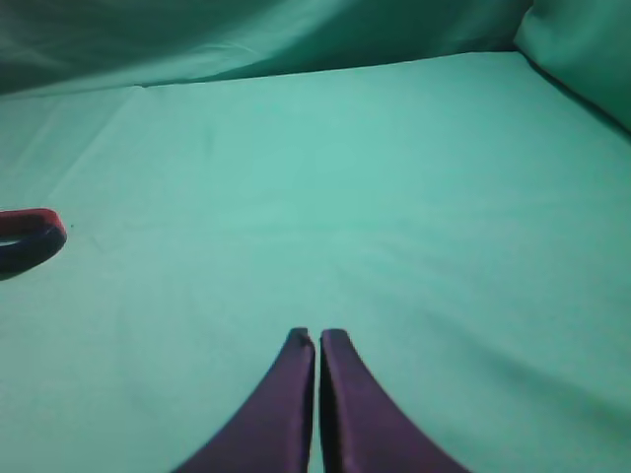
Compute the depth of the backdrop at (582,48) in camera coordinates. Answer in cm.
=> It's about 52.2 centimetres away.
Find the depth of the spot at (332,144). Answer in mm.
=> Its depth is about 468 millimetres.
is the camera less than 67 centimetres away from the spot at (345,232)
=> Yep.
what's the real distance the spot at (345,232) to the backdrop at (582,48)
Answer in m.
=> Best guess: 0.363 metres.
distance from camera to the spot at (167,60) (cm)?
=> It's roughly 61.4 centimetres from the lens.
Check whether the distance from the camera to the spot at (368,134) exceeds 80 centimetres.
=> Nope.
